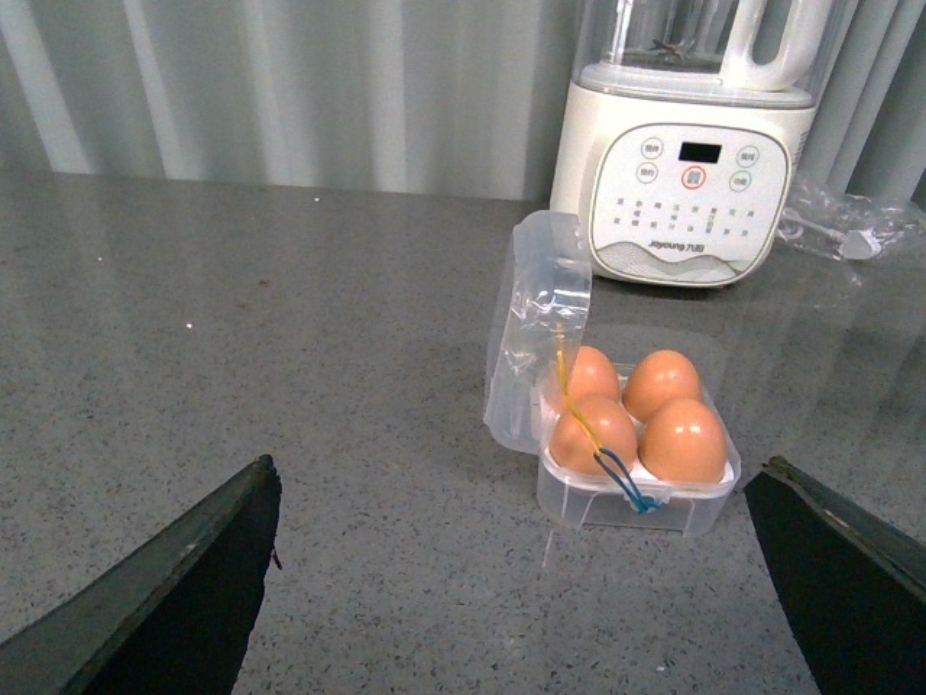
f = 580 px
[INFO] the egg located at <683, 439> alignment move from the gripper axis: right: 0.097m, down: 0.102m
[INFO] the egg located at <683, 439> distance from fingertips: 0.198m
